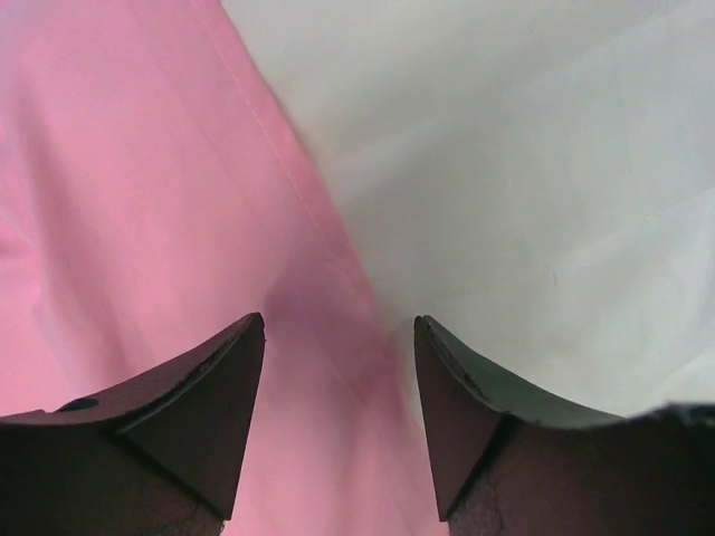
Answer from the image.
[INFO] measured depth of point x=39, y=144: 15.2 cm
[INFO] sensor-to-point x=241, y=519 distance: 19.0 cm
[INFO] point x=277, y=455 compared to point x=397, y=162, nearer: point x=397, y=162
[INFO] point x=342, y=331 depth value: 16.5 cm
[INFO] camera depth of point x=257, y=165: 14.9 cm
[INFO] point x=169, y=273 observed depth: 16.3 cm
